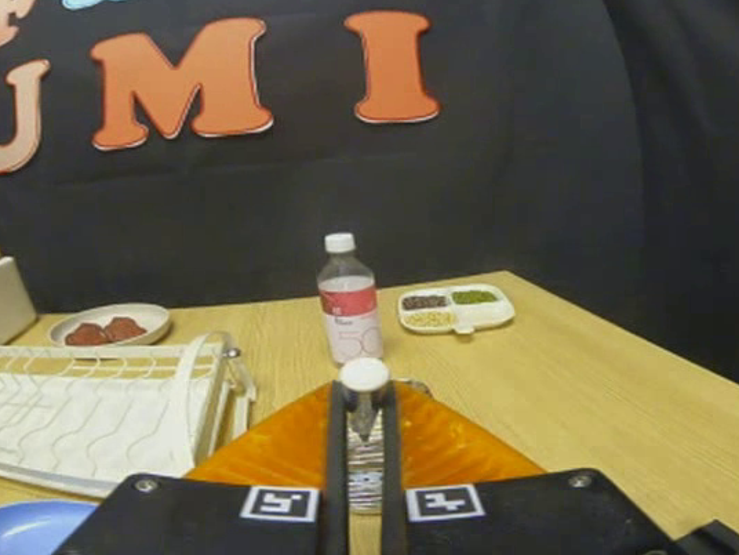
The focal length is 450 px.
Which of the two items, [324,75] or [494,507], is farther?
[324,75]

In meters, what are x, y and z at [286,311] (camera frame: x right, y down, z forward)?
(-0.130, 0.062, 0.697)

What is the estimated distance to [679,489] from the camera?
0.740ft

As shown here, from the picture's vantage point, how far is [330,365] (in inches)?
20.24

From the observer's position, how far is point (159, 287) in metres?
0.738

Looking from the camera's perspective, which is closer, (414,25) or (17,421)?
(17,421)

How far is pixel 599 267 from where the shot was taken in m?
0.849

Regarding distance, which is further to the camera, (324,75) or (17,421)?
(324,75)

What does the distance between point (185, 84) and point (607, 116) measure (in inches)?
32.07

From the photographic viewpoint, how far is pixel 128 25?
62.6cm

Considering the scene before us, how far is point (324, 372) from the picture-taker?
49.7cm

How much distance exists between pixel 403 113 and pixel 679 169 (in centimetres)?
54.8

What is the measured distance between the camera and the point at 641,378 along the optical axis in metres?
0.388

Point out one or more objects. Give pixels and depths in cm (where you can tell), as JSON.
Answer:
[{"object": "blue plate", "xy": [28, 532]}, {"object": "orange basket", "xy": [269, 456], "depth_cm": 10.1}, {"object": "wooden table", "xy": [628, 407], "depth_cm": 34.7}, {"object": "water bottle", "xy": [348, 300]}, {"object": "white wire dish rack", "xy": [48, 401]}, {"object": "divided snack tray", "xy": [457, 308], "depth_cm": 61.7}]

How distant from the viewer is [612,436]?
31.1 cm

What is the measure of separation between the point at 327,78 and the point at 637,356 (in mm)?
664

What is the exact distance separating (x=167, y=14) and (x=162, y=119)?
0.242m

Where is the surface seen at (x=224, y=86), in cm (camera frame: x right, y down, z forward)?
(-24.6, -36.6, 67.0)
